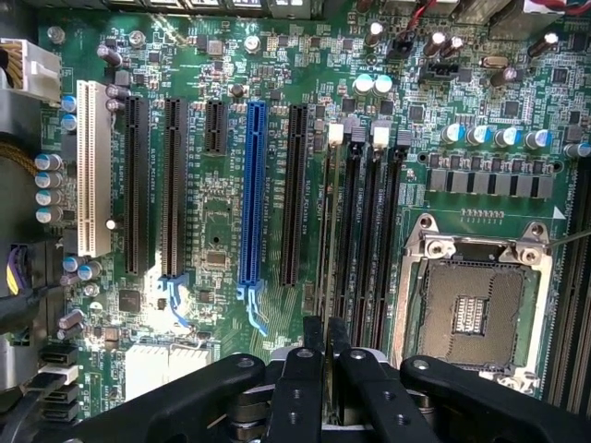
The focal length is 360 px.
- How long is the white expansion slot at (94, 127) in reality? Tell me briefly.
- Estimated 3.4 in.
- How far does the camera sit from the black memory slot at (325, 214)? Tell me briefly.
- 7.3 in from the camera.
